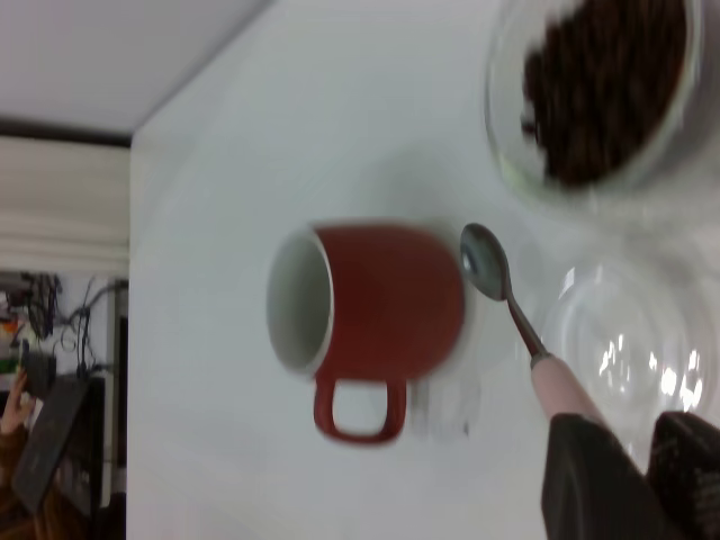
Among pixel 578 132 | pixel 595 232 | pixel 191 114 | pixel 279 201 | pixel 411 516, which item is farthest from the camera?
pixel 191 114

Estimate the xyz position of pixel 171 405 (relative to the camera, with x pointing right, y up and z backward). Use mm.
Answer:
(-210, -149, -793)

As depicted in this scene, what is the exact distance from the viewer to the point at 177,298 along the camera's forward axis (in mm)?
789

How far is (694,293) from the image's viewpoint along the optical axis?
0.907 feet

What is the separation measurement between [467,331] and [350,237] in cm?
8.7

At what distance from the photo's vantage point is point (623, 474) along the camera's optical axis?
101 mm

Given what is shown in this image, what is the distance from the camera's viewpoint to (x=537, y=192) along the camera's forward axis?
0.799ft

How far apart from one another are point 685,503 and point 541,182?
153 mm

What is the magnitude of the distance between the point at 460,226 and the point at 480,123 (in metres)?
0.06

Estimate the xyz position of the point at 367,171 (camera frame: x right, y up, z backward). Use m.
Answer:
(0.009, 0.072, -0.469)

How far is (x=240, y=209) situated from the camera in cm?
64.8

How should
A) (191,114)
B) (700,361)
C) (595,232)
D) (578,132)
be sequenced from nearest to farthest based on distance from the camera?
(578,132)
(700,361)
(595,232)
(191,114)

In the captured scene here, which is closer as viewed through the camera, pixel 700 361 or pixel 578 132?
pixel 578 132

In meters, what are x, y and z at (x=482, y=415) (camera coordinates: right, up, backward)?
(0.069, -0.076, -0.373)

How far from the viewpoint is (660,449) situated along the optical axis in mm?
123

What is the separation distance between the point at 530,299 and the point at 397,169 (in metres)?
0.14

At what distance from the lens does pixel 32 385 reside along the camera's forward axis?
1999 millimetres

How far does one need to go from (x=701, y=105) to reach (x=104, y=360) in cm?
131.8

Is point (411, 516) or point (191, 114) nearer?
point (411, 516)

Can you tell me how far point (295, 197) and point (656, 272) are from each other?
1.061 feet

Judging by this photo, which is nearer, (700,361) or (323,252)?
(700,361)

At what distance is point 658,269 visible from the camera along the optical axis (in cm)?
28.9

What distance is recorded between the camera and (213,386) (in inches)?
27.17
